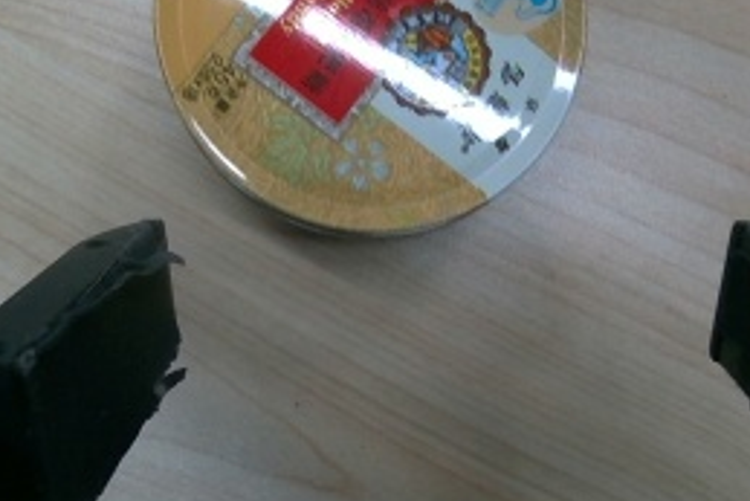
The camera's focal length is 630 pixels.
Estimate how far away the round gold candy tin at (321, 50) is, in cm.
10.1
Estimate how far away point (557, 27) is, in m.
0.103
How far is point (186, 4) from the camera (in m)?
0.097
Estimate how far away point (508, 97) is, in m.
0.102
